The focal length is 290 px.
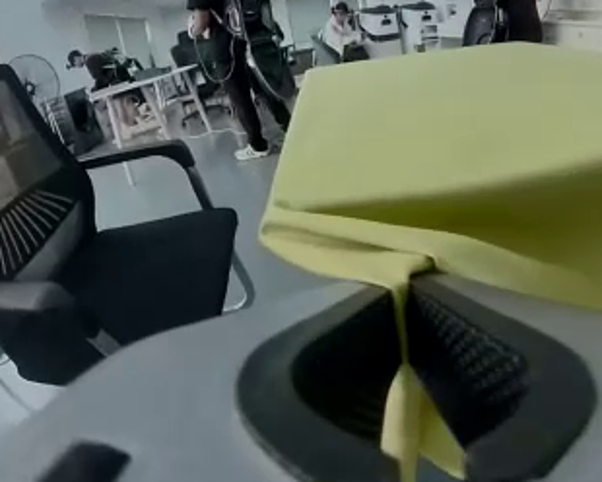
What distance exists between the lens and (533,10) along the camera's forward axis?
1125mm

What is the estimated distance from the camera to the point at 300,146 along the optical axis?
0.948 ft

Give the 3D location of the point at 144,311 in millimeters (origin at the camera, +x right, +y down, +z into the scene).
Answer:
(-311, 152, 623)

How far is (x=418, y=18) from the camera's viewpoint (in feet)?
9.209

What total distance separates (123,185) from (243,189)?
1248 mm

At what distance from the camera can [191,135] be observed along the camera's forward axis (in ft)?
10.333

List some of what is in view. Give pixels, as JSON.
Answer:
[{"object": "tablecloth", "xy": [544, 166]}]

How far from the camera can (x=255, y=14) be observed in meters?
1.521

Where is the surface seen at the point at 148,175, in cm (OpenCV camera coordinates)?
(-129.2, -46.5, 247.4)

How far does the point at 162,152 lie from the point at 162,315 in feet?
1.285

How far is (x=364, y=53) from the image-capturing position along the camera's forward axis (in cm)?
295.3

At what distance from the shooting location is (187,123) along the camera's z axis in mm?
3646

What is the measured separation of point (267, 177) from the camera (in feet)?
6.508
